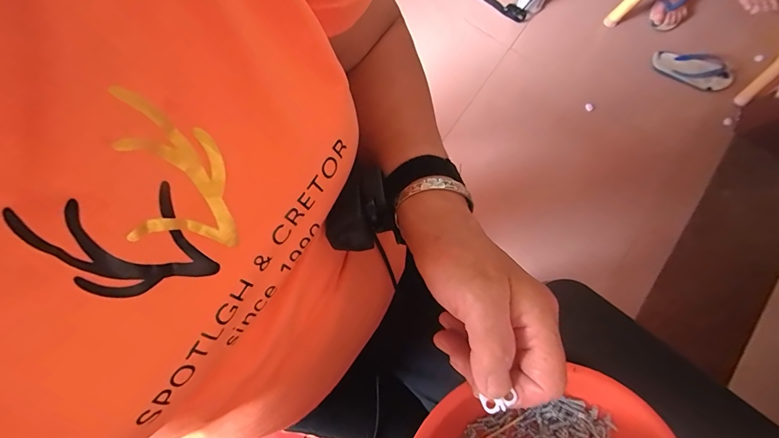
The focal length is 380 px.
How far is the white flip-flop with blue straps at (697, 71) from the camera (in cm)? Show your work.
Opposite edges: (652, 67), (732, 72)
Actual size ≈ 25.2 cm
Apparent size = √((732 − 652)² + (72 − 67)²) = 80 px
Depth = focal length × actual size ÷ apparent size = 380 × 25.2 ÷ 80 = 119.7 cm
